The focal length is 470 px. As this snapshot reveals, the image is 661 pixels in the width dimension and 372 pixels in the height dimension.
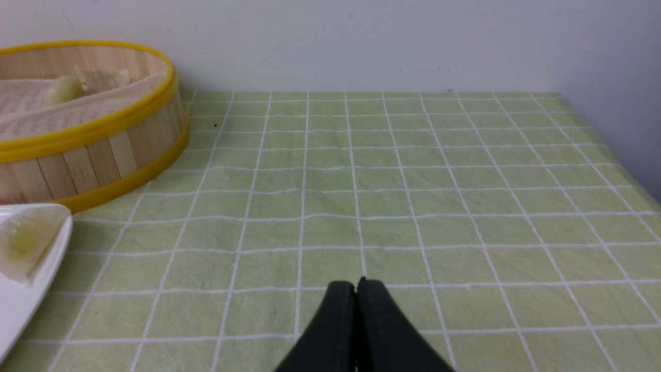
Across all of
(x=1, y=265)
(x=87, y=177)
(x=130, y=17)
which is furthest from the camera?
(x=130, y=17)

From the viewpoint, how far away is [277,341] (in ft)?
0.961

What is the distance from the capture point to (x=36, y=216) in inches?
13.70

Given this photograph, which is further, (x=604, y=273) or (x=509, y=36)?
(x=509, y=36)

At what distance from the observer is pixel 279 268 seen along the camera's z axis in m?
0.344

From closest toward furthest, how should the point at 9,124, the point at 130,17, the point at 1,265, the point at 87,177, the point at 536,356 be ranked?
the point at 536,356 → the point at 1,265 → the point at 87,177 → the point at 9,124 → the point at 130,17

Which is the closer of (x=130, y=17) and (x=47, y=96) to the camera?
(x=47, y=96)

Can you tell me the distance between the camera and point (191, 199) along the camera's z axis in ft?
1.362

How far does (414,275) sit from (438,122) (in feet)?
0.829

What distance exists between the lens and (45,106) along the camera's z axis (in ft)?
1.618

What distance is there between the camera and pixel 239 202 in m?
0.411

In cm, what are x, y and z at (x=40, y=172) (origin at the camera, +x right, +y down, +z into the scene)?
(-23.6, -1.7, 36.9)

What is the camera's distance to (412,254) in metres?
0.358

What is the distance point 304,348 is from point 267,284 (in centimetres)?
25.5

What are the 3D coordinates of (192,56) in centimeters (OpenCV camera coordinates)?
(-18.4, -17.1, 58.3)

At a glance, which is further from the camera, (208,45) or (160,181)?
(208,45)

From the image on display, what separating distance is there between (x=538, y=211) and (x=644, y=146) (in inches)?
14.56

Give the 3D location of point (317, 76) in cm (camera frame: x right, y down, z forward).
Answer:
(-2.9, -15.0, 59.9)

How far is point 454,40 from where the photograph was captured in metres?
0.572

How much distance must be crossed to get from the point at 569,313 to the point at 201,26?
0.492 metres

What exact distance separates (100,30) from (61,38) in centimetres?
5.1

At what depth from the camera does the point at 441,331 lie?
0.300 meters

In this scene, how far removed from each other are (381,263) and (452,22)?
0.347m
